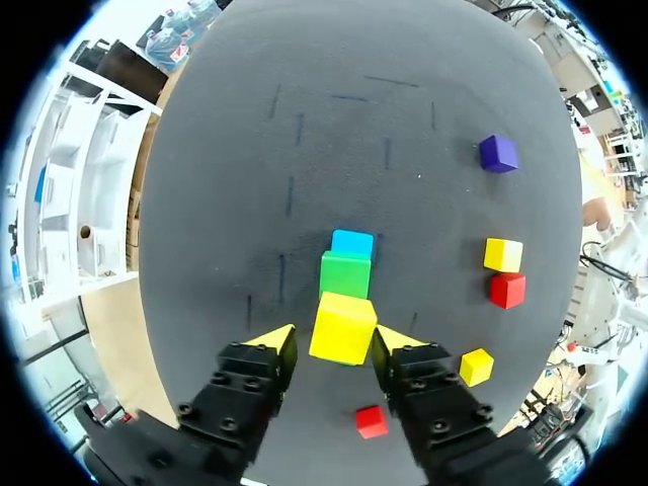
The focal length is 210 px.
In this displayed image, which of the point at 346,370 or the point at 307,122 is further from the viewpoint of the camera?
the point at 346,370

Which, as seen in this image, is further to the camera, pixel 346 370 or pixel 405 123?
pixel 346 370

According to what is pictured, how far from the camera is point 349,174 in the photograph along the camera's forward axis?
0.597 ft

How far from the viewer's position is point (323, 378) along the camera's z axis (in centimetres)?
20.2

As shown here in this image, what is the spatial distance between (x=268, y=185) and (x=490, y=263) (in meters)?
0.230

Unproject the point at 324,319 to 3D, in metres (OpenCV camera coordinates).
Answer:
(-0.005, 0.036, 0.103)

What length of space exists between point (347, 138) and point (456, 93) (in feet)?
0.487

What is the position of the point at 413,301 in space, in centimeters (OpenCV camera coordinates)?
(7.6, 5.1, 19.0)

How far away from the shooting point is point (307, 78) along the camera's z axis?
173 millimetres

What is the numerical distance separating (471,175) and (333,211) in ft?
0.480

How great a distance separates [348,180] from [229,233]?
0.408 feet

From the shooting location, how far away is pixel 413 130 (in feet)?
0.573

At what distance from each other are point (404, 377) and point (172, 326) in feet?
0.916

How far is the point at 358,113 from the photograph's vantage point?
17.6 cm

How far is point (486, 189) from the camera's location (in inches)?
6.93

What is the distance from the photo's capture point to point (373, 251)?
0.614ft

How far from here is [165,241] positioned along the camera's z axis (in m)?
0.195

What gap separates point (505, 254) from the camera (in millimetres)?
151

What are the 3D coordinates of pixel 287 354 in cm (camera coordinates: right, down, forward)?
(-2.3, 5.3, 9.4)

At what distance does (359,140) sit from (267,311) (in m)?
0.186
